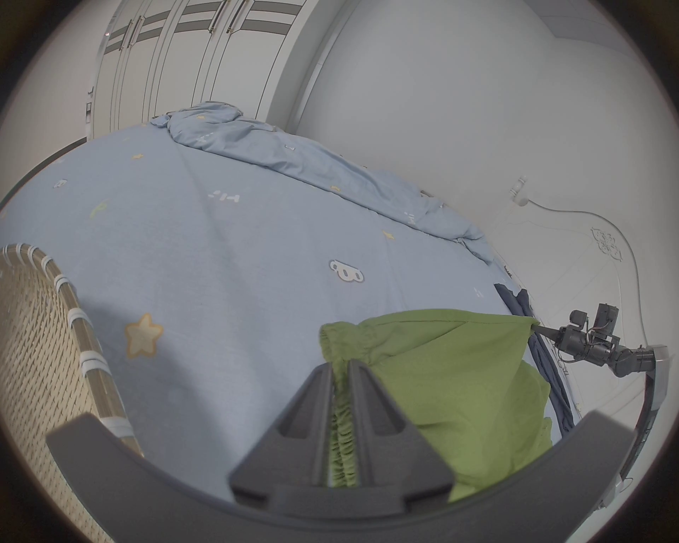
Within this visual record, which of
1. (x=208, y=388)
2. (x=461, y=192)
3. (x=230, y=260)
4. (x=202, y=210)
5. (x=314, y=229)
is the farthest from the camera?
(x=461, y=192)

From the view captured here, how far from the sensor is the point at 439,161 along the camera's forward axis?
1.266 metres

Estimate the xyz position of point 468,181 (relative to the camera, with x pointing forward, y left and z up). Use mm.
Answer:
(1367, -1184, 828)

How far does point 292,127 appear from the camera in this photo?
109.7 cm

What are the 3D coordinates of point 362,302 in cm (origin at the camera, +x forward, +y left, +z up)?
(21.7, -2.7, -3.7)

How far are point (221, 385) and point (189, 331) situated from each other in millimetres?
50

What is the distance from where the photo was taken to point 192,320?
120 millimetres

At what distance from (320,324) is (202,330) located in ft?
0.341

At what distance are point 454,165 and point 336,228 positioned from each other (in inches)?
63.54

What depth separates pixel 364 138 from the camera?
1175mm

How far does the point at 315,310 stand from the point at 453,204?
189.8 cm

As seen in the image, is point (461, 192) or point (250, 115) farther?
point (461, 192)

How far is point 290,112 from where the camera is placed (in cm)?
100.0

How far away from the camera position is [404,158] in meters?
1.267

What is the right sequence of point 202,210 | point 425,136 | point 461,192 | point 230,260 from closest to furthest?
point 230,260 < point 202,210 < point 425,136 < point 461,192

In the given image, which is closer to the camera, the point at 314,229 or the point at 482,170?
the point at 314,229

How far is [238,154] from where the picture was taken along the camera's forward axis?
1.173 ft

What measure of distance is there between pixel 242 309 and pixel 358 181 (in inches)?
18.17

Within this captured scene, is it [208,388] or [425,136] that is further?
[425,136]

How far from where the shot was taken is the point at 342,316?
0.191m

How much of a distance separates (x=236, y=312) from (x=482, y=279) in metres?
0.682

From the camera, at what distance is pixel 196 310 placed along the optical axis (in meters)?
0.127

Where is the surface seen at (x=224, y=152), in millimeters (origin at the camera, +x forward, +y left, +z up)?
(346, 277, 285)
